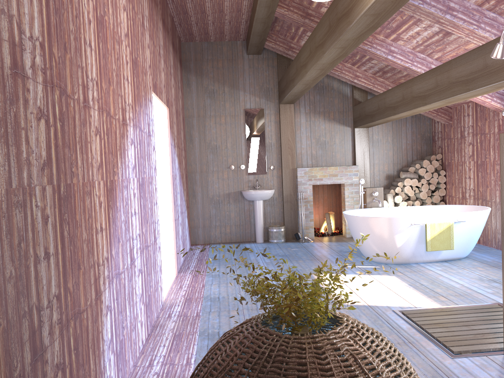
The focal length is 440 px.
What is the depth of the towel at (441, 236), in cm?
543.1
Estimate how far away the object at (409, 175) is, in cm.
780.2
